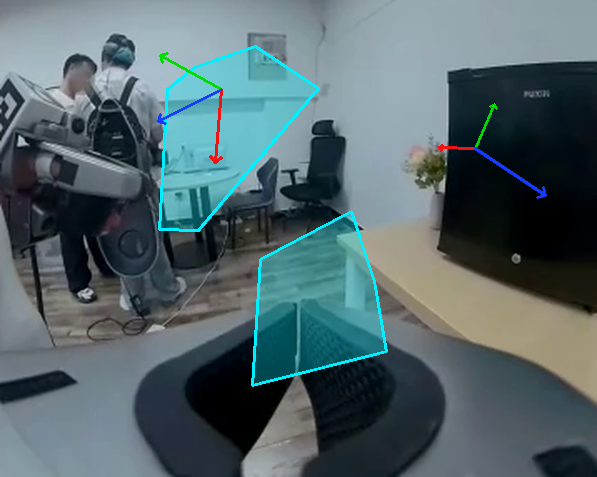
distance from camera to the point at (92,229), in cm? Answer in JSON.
{"result_cm": 20}
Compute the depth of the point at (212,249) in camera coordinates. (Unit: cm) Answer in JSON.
{"result_cm": 221}
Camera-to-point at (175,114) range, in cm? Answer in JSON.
{"result_cm": 242}
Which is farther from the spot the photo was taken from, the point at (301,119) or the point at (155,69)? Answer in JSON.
{"result": "point at (301,119)"}
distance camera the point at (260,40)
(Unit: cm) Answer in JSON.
{"result_cm": 229}
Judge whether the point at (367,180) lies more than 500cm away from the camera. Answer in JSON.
{"result": false}
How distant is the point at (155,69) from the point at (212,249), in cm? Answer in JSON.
{"result_cm": 204}
